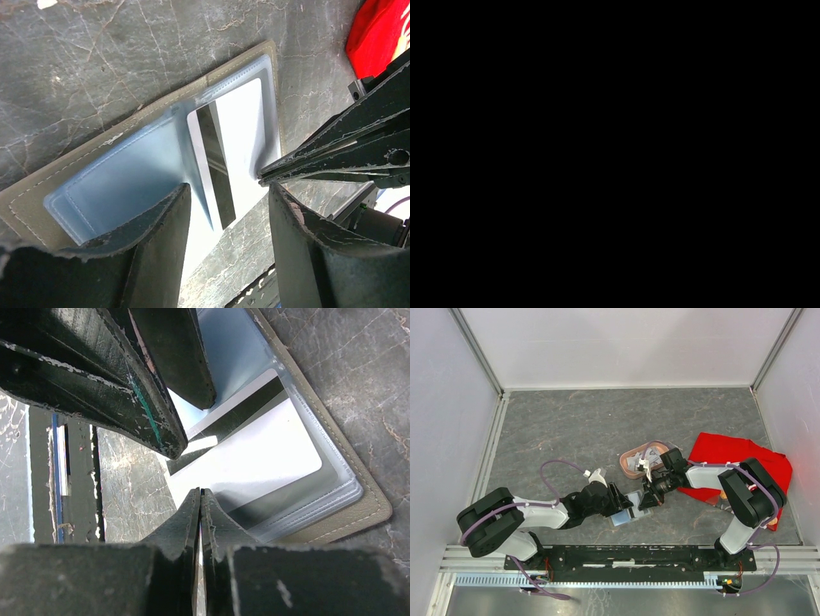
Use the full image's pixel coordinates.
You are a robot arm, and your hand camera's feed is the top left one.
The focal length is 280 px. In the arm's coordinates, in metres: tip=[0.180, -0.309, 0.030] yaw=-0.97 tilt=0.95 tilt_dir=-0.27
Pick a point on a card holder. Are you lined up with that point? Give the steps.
Card holder: at (110, 186)
Where the gripper would land if it went straight down: (206, 180)
Gap right in the image ≈ -0.053 m
Gap up in the image ≈ 0.013 m (measured in the arm's xy plane; from this camera angle, the point appears below the landing spot)
Image right, in the arm's axes = (cos(yaw), sin(yaw)) = (cos(-0.97), sin(-0.97)) = (0.565, -0.825)
Image up, in the arm's axes = (-sin(yaw), cos(yaw)) = (0.825, 0.565)
Move = gap right × image right + gap up × image up = -0.053 × (0.565, -0.825) + 0.013 × (0.825, 0.565) = (-0.019, 0.051) m
Target = tip + move = (0.180, -0.309) + (-0.019, 0.051) = (0.161, -0.258) m
Length of the move = √((-0.019)² + 0.051²) = 0.054 m
Lined up (within 0.02 m)? 0.054 ≥ 0.02, so no
